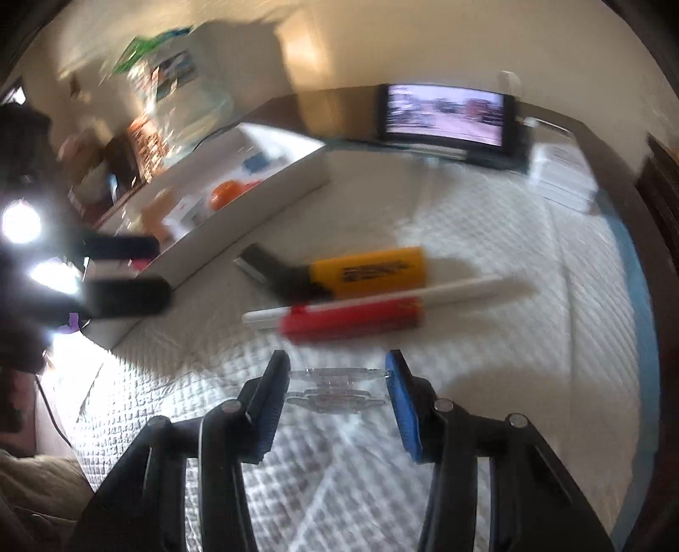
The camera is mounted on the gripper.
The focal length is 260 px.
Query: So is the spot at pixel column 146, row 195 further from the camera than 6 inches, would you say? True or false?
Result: True.
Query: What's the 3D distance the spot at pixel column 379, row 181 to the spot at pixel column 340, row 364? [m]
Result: 0.175 meters.
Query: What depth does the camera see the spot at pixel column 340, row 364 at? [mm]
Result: 141 millimeters.
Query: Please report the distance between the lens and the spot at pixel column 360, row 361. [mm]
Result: 140 millimeters.
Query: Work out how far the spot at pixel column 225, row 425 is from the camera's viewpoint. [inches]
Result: 2.6 inches.
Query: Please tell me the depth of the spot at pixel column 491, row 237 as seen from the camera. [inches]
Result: 6.7 inches.
